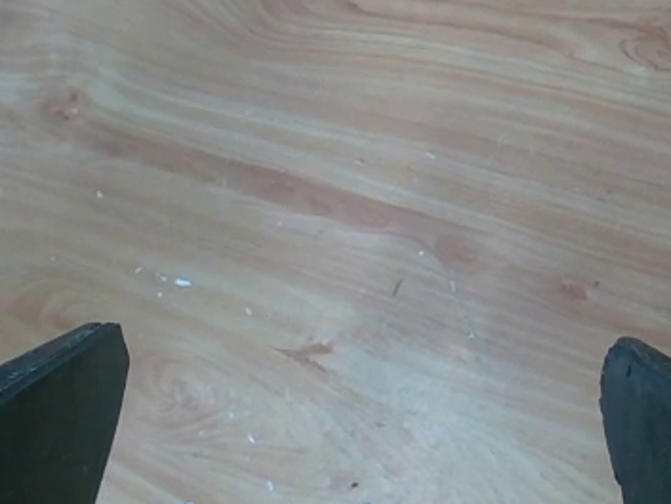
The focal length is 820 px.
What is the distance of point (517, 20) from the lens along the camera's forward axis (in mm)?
332

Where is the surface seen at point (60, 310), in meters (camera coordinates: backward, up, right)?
(-0.409, -0.028, -0.133)

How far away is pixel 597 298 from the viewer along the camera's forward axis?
29.7 centimetres

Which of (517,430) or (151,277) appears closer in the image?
(517,430)

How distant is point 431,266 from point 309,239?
5.8 cm

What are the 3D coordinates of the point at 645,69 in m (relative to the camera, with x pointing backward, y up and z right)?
(-0.305, 0.070, 0.119)

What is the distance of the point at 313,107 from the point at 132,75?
4.24 inches

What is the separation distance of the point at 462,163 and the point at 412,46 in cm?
5.9

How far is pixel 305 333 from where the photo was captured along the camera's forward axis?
34.7cm

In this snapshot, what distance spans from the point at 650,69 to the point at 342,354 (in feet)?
0.54

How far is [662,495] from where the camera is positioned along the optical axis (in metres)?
0.11

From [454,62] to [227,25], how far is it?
0.393 ft

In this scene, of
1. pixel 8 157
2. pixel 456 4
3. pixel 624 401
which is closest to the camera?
pixel 624 401

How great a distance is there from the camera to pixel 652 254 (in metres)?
0.29

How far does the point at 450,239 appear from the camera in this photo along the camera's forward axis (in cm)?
32.7

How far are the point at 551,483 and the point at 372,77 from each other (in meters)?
0.18

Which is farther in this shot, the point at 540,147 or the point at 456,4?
the point at 456,4

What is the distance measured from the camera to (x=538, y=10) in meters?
0.33

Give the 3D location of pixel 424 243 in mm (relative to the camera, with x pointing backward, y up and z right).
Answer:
(-332, 3, 37)

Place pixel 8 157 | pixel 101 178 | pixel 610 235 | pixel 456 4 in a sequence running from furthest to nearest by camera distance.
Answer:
pixel 8 157 > pixel 101 178 > pixel 456 4 > pixel 610 235

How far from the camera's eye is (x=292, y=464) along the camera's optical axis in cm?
33.9

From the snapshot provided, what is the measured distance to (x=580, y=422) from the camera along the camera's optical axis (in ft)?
0.96

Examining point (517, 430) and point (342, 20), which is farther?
point (342, 20)
